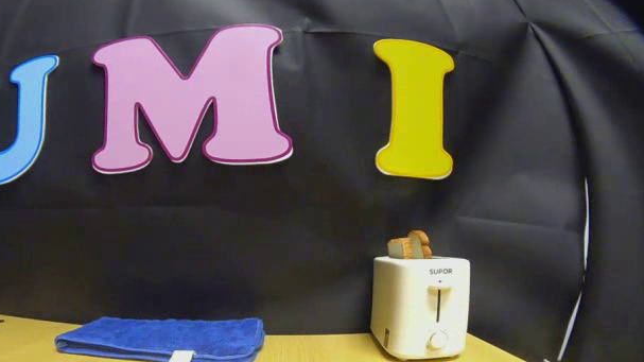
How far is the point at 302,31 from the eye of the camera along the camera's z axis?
625 millimetres

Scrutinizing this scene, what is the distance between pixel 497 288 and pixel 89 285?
84.7cm

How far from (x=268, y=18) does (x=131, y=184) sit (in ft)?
1.545

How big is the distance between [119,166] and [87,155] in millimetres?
79

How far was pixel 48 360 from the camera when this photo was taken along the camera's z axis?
1.059 ft

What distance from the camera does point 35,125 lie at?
0.523 meters

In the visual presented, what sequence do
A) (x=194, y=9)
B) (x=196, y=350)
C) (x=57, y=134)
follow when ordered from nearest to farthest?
(x=196, y=350) < (x=57, y=134) < (x=194, y=9)

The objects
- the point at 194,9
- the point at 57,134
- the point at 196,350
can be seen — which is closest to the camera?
the point at 196,350

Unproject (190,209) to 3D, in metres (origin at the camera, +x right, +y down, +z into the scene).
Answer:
(-0.241, 0.056, 0.590)

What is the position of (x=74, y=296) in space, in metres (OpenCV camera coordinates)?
(-0.519, 0.261, 0.537)

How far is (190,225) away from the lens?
23.22 inches

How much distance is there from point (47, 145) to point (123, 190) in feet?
0.724

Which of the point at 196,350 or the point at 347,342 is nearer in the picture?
the point at 196,350

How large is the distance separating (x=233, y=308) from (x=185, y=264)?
0.453ft

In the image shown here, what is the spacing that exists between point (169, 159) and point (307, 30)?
400mm

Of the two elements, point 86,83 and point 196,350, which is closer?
point 196,350

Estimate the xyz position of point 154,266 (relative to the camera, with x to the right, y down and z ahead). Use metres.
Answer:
(-0.321, 0.182, 0.575)

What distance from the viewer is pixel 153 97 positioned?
58.5cm

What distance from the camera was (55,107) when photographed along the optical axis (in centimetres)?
55.0

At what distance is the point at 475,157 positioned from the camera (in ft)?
2.076

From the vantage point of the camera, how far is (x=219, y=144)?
0.599m

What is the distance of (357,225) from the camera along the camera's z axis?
63.0 centimetres

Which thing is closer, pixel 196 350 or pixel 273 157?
pixel 196 350
